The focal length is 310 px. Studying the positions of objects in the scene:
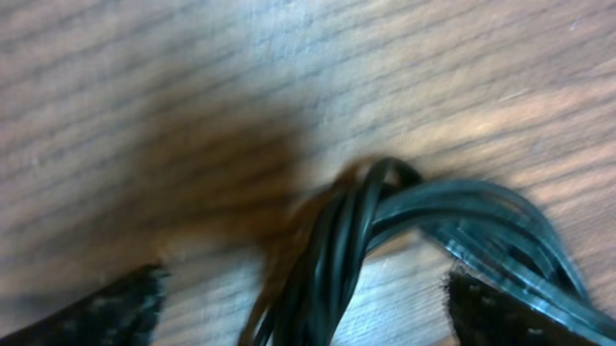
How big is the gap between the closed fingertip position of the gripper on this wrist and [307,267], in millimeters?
5

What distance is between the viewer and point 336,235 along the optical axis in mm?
94

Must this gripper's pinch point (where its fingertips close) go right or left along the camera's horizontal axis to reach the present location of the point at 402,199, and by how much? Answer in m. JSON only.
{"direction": "right", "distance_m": 0.030}

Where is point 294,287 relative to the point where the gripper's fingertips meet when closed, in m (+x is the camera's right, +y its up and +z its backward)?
(-0.004, -0.003, -0.004)

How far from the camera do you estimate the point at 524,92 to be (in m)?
0.108

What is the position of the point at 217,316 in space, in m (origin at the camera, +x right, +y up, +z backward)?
(-0.030, -0.047, -0.103)

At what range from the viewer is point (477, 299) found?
0.080 meters

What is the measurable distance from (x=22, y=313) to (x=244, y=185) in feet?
0.247

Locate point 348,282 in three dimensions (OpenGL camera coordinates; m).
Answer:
(0.012, -0.034, -0.096)

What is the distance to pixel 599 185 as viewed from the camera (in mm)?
121

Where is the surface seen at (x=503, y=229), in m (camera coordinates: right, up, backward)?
(0.068, -0.020, -0.109)

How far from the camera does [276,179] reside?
0.320 feet

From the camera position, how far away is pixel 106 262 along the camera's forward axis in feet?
0.306

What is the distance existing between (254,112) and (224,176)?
0.069 feet

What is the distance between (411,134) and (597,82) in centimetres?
7.4

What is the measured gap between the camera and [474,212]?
0.106m

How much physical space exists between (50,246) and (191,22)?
76mm

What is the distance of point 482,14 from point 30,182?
0.473 ft

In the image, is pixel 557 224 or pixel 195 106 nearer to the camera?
pixel 195 106

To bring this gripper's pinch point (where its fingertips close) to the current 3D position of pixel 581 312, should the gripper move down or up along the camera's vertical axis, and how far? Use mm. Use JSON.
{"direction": "down", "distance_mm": 19}

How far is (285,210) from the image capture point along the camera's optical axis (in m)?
0.100

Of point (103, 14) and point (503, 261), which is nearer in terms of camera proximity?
point (103, 14)

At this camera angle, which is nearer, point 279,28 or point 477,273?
point 279,28

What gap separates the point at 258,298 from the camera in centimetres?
10.4
